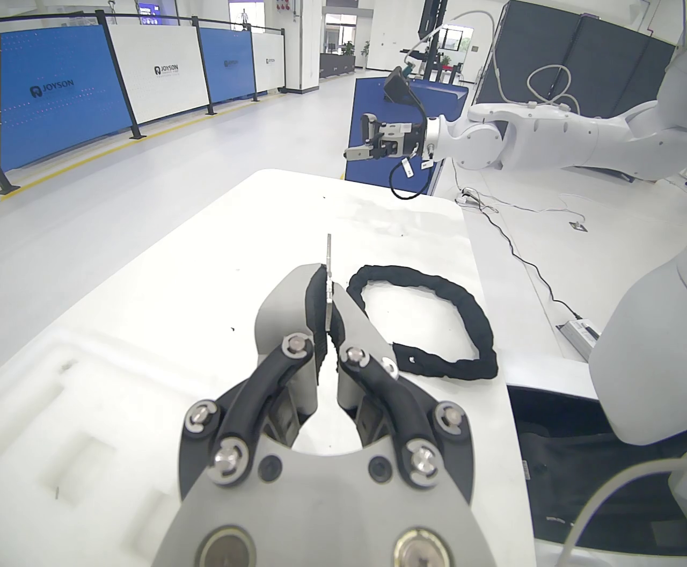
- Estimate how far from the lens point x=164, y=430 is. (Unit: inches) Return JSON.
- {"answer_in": 8.6}
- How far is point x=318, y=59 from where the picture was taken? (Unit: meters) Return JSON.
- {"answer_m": 4.868}
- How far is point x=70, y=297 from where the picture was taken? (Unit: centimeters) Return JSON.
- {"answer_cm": 111.1}
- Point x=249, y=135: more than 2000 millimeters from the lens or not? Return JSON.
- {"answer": true}
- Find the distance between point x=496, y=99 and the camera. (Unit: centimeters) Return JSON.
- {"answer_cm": 292.7}
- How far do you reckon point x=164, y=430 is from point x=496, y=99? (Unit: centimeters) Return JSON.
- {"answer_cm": 422.0}
